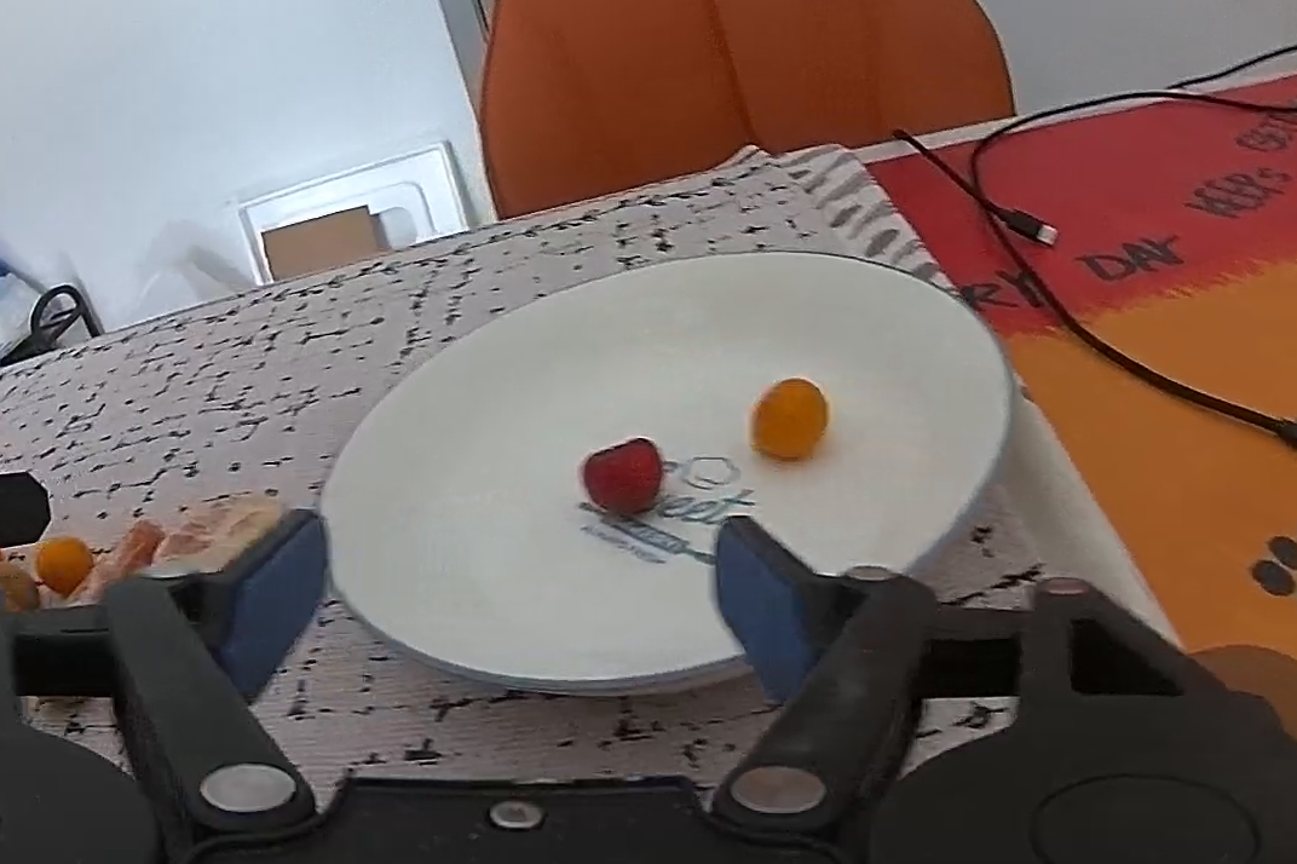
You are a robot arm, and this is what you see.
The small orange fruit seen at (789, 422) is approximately 0.9 inches in width.
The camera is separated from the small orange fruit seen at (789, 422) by 10.3 inches.
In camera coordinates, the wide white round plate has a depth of 10.9 inches.
